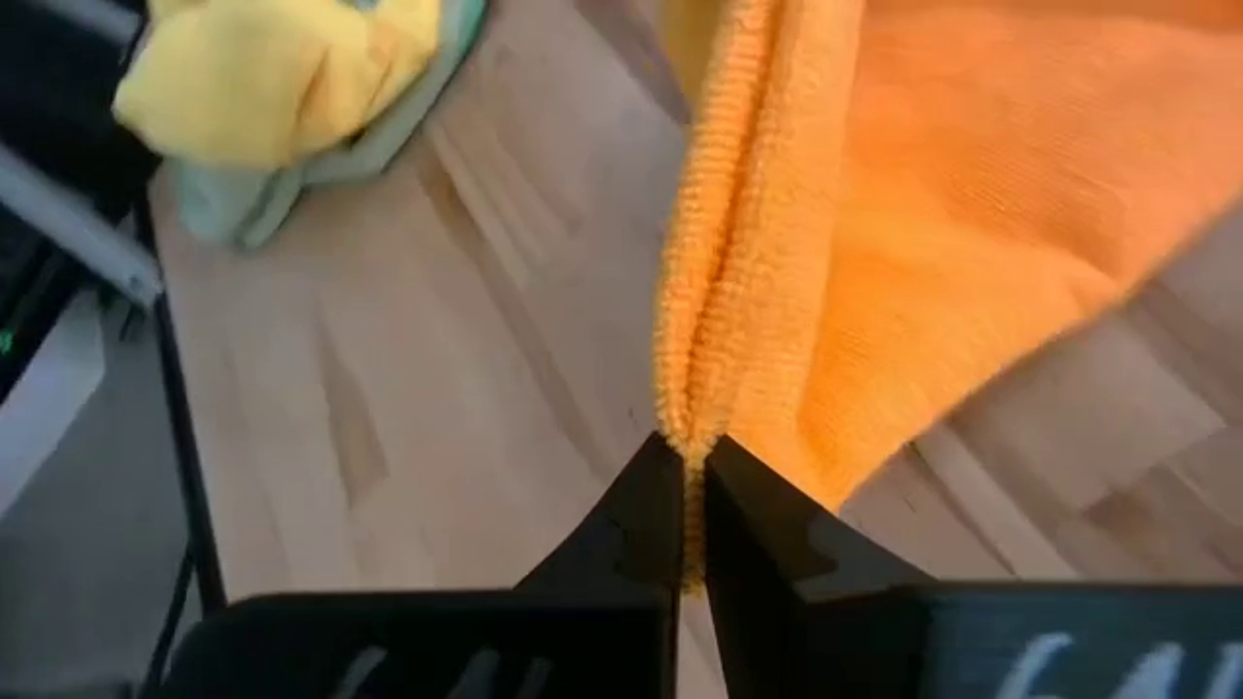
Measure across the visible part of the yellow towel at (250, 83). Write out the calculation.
Physical size ~ 12.2 cm
Endpoints: (123, 83), (410, 83)
Size in the image = 410 - 123 = 287 px
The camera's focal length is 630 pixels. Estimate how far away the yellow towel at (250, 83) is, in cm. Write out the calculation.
Distance = focal length * physical size / size in the image = 630 * 12.2 / 287 = 26.8 cm
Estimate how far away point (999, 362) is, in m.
0.152
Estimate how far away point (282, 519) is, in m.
0.300
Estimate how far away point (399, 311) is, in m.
0.284
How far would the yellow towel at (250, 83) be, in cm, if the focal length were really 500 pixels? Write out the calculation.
Distance = focal length * physical size / size in the image = 500 * 12.2 / 287 = 21.3 cm
